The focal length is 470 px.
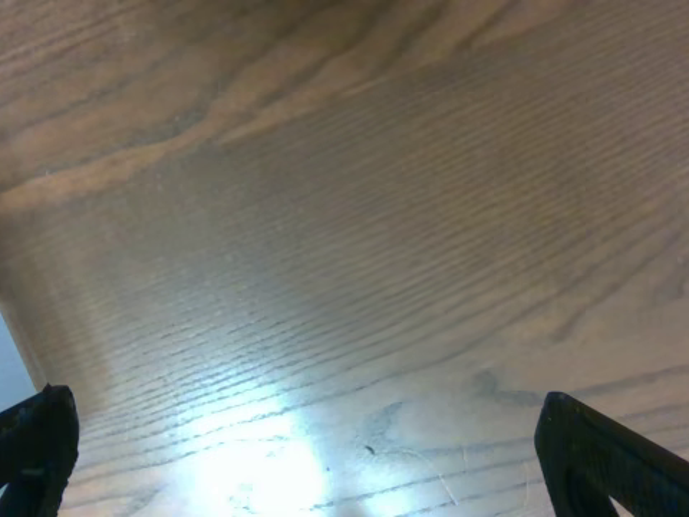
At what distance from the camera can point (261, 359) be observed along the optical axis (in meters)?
0.278

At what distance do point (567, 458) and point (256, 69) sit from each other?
0.772 feet

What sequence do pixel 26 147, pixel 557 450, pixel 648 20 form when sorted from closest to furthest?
pixel 557 450
pixel 26 147
pixel 648 20

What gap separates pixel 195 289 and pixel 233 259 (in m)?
0.029

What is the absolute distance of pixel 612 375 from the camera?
0.301 meters

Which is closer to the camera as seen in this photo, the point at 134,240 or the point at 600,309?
the point at 134,240

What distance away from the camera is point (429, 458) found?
0.977 ft

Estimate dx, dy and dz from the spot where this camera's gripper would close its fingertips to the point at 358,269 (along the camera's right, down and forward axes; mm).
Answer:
(16, -28, 181)

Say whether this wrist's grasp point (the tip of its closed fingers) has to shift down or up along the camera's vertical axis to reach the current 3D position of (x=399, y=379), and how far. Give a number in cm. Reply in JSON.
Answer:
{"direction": "down", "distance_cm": 3.9}

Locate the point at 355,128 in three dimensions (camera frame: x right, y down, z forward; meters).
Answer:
(0.006, -0.073, 0.264)

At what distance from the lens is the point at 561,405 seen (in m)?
0.091

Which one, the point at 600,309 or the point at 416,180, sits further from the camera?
the point at 600,309

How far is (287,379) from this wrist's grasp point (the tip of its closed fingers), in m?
0.193

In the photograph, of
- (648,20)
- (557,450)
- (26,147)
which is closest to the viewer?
(557,450)

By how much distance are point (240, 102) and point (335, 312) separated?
0.432ft

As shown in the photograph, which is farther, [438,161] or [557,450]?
[438,161]

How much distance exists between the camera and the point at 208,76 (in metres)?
0.252

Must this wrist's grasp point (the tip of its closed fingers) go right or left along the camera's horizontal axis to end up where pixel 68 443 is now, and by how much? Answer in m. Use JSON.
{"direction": "left", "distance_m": 0.048}

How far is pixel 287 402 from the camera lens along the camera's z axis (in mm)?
283

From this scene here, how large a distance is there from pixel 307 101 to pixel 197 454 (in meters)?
0.223

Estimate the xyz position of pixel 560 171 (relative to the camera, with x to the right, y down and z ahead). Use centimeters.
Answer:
(12.4, -5.0, 27.9)

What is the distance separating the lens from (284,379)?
28.1 centimetres

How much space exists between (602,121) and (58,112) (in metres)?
0.308

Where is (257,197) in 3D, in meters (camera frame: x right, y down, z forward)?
(-0.050, -0.035, 0.264)

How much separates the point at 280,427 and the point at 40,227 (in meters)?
0.185

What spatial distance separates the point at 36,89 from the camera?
0.799ft

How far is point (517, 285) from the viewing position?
0.286 meters
